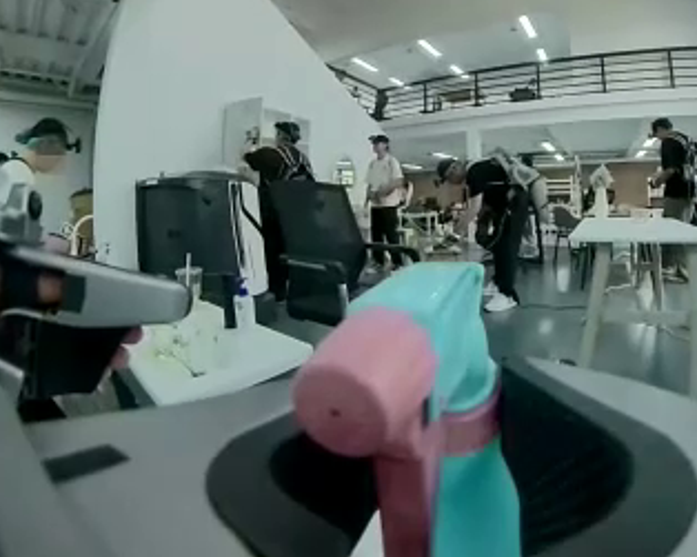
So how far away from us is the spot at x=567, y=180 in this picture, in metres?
I'd say 4.984 metres.
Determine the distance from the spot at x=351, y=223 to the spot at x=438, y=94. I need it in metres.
5.574 metres
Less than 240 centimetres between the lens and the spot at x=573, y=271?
no
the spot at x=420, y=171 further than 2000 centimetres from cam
no
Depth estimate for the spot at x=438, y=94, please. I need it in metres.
That's 5.869 metres.
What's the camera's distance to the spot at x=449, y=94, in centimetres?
The depth is 573.3 centimetres.
